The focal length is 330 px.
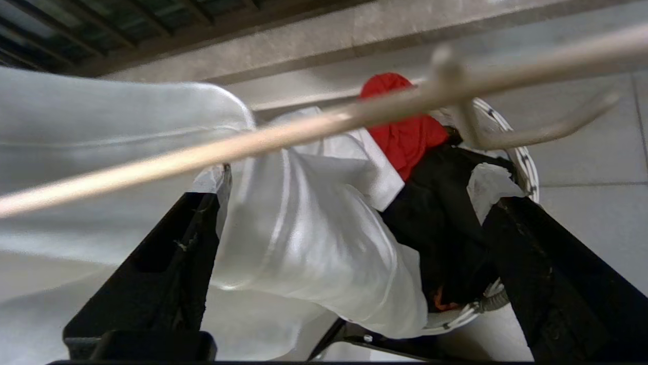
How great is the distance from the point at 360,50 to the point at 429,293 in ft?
1.529

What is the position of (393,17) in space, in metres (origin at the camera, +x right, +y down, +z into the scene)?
(0.130, -0.309, 0.623)

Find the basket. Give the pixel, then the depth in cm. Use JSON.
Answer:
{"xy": [523, 168], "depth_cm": 41.1}

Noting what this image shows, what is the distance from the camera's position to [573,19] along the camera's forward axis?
548 millimetres

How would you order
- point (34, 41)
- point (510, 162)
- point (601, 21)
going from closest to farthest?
point (510, 162) → point (601, 21) → point (34, 41)

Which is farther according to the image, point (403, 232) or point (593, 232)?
point (593, 232)

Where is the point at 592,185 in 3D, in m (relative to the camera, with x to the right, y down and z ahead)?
(0.536, 0.006, 0.655)

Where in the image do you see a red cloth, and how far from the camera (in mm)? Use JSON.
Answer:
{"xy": [406, 127], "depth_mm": 468}

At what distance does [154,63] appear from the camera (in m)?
0.912

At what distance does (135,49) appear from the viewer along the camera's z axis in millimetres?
874

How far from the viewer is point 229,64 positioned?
787 millimetres

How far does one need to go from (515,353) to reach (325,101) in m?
0.712

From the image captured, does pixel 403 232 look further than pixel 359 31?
No

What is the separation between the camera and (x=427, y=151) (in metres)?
0.498

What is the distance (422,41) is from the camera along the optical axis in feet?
2.019

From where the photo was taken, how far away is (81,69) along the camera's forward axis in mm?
989

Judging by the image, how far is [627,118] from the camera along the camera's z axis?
65.7 centimetres

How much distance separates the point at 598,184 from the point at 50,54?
1.427 meters

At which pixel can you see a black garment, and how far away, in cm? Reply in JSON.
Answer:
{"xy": [441, 214], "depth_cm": 45.8}

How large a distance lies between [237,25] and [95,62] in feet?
1.691
